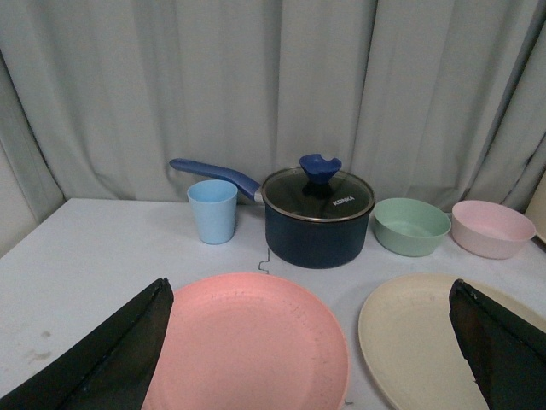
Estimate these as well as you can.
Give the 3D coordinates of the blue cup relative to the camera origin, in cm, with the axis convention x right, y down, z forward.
(-9.0, -0.7, 49.7)

